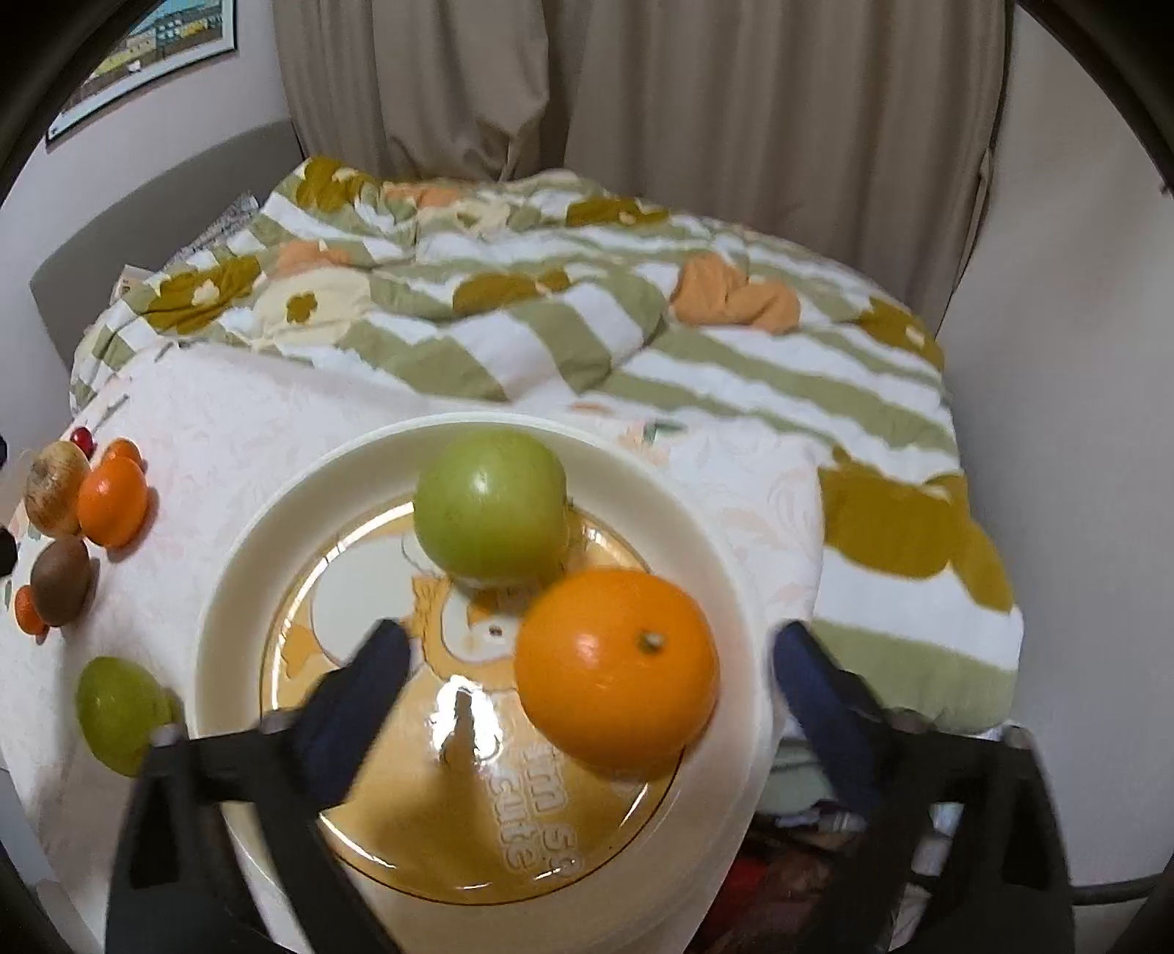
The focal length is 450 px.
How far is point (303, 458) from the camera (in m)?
0.205
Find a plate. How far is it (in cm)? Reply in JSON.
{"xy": [470, 833], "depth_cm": 11.0}
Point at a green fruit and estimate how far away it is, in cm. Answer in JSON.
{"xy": [491, 501], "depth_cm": 13.4}
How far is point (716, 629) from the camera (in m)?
0.136
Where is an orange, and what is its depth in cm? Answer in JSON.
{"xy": [613, 654], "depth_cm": 10.2}
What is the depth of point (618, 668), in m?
0.101
